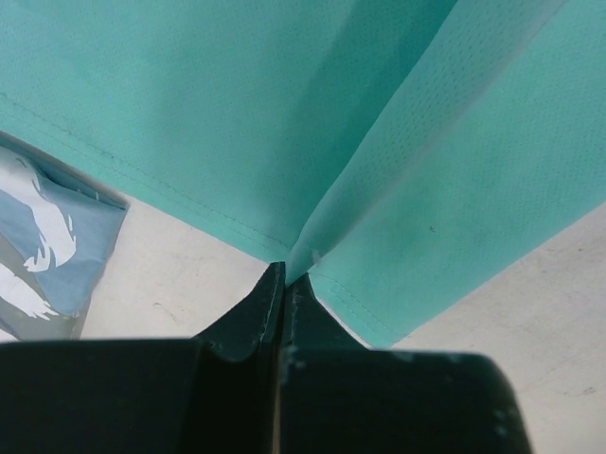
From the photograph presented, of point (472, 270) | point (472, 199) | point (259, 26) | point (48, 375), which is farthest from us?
point (472, 270)

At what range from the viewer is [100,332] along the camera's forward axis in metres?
0.250

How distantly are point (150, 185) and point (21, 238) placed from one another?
0.247ft

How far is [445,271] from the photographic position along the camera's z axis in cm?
16.7

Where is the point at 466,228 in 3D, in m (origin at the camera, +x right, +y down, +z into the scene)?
(0.068, -0.001, 0.154)

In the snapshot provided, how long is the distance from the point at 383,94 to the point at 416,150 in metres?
0.022

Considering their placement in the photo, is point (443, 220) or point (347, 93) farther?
point (443, 220)

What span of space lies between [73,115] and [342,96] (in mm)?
106

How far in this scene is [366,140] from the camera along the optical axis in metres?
0.131

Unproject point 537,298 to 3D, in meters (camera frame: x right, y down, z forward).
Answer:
(0.118, 0.034, 0.185)

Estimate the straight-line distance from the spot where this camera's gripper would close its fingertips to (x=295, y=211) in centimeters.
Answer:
2.8

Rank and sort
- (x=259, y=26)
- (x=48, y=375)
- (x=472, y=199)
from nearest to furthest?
(x=48, y=375), (x=259, y=26), (x=472, y=199)

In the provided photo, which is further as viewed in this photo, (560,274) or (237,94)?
(560,274)

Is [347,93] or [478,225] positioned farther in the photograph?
[478,225]

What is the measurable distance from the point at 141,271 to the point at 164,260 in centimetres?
1.9

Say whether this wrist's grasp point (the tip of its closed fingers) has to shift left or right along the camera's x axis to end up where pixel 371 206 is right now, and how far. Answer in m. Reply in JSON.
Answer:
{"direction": "right", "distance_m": 0.032}

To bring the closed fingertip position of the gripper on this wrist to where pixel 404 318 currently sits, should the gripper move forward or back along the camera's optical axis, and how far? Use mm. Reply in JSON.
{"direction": "forward", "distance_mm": 37}

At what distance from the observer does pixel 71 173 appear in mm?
166

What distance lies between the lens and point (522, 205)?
145mm

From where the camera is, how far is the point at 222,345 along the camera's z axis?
0.072 metres

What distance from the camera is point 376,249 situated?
0.540 ft

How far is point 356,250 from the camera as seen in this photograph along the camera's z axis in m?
0.166

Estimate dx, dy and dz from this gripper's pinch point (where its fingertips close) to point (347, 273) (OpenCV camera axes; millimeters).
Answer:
(26, 3, 25)

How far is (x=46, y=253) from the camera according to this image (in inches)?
7.22

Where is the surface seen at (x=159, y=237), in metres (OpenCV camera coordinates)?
(-0.071, 0.003, 0.187)

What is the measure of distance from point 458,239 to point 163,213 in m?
0.134

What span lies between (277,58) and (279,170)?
0.139 feet
